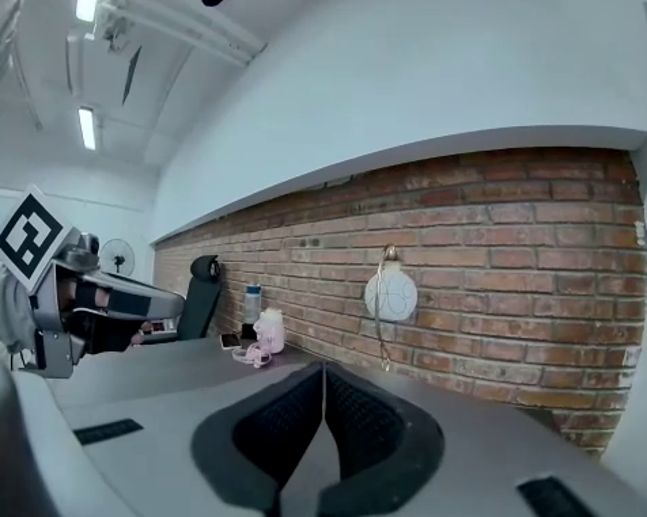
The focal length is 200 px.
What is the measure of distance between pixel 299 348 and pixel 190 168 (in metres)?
1.975

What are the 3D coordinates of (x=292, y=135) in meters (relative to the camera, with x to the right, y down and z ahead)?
(-0.126, -0.503, 0.759)

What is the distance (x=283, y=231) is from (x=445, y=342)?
780mm

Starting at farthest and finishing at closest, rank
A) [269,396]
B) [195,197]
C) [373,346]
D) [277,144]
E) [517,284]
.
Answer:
[195,197]
[277,144]
[373,346]
[517,284]
[269,396]

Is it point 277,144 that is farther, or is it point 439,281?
point 277,144

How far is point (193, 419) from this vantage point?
0.311 metres

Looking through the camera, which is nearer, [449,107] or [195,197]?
[449,107]

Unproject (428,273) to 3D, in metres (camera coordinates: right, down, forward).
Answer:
(0.297, 0.042, 0.538)

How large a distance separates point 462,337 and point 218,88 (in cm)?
287.9

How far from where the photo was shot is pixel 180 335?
1.171 m

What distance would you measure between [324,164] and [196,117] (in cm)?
272.8

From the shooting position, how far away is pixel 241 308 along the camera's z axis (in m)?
1.122

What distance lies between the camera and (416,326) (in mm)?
543

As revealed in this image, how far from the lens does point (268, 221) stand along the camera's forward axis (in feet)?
3.374

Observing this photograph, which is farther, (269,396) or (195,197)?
(195,197)

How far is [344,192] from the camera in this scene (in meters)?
0.747

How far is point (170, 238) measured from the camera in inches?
101.07

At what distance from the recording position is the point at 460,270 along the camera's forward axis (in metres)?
0.485

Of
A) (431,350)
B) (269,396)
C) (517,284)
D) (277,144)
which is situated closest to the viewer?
(269,396)

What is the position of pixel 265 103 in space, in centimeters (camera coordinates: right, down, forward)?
(-32.0, -85.4, 95.7)

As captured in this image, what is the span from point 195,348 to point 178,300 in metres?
0.667

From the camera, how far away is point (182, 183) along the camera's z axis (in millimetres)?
1880

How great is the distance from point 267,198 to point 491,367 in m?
1.070
